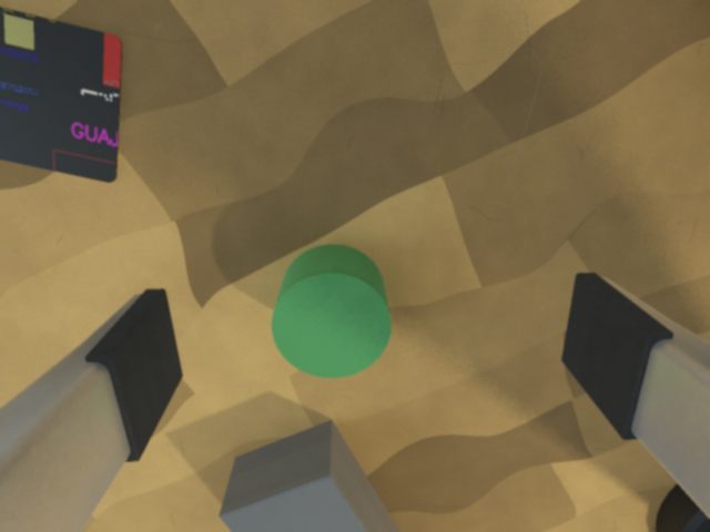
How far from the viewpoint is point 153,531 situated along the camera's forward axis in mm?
258

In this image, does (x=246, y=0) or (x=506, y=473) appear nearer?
(x=246, y=0)

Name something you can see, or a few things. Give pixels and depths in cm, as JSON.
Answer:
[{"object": "cap", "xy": [332, 313], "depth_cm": 17.3}, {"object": "box", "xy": [303, 488], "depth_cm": 19.9}]

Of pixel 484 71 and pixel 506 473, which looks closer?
pixel 484 71

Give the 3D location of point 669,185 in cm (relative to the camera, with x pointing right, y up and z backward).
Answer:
(12.8, 3.3, -18.9)

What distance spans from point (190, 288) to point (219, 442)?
8.6cm

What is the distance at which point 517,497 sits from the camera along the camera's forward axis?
254 mm

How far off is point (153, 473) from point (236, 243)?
13.9cm

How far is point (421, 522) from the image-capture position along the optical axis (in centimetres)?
26.0

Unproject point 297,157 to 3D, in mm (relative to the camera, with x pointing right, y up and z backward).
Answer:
(-22, 42, -182)

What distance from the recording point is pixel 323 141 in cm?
18.0

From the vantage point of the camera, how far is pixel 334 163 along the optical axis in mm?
183

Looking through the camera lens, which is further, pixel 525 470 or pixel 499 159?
pixel 525 470

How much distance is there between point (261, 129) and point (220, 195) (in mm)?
32

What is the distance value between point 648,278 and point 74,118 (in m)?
0.245

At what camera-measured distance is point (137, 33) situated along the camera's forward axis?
0.539ft

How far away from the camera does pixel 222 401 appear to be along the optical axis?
22.5cm

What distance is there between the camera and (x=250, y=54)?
0.550 ft
